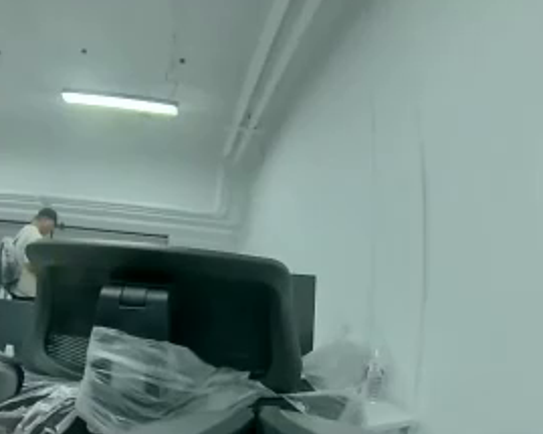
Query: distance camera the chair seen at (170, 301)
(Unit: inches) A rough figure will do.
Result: The depth is 9 in.
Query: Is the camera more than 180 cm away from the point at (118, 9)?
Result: Yes
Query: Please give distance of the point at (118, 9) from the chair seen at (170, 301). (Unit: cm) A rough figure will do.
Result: They're about 309 cm apart.
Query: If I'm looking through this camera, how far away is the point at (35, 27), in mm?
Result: Looks like 2337 mm.
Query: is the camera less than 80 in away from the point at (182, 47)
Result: No
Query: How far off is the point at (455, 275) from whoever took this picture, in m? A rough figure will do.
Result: Somewhere near 0.83 m.
